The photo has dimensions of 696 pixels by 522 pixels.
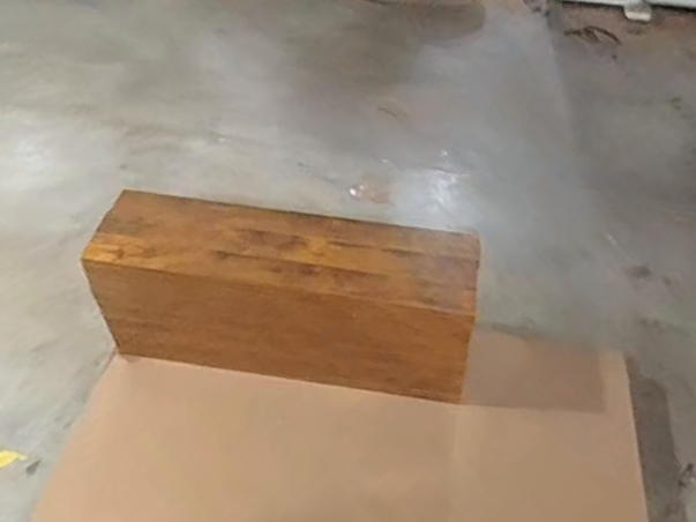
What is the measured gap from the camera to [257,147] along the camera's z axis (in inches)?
87.97

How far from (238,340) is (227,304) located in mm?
127

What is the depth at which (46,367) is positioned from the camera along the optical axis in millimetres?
1637

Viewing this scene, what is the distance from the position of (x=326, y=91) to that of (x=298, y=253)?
1448 millimetres

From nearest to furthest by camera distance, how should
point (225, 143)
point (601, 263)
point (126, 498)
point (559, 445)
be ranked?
point (126, 498) < point (559, 445) < point (601, 263) < point (225, 143)

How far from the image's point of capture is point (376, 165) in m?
2.211

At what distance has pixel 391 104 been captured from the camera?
2428 mm

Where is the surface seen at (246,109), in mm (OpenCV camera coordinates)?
(-363, -543, 2390)

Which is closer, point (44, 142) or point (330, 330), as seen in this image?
point (330, 330)

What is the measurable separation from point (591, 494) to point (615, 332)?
22.00 inches

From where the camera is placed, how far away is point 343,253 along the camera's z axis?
4.283 feet

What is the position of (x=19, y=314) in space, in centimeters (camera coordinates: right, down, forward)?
(-85.4, 13.9, 173.4)

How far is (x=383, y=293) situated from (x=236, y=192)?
1.062m

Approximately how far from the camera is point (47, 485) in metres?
1.340

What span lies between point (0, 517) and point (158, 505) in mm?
393

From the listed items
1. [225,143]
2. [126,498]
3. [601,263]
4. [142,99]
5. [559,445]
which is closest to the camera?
[126,498]

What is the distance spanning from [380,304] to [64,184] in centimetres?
129.3

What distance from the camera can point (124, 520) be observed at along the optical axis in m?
1.234

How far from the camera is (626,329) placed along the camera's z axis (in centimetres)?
176.4

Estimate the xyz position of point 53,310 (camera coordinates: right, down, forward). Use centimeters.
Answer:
(-76.4, 12.7, 173.5)

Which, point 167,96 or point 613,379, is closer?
point 613,379

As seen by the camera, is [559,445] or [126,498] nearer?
[126,498]

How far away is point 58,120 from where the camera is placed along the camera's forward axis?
7.996ft
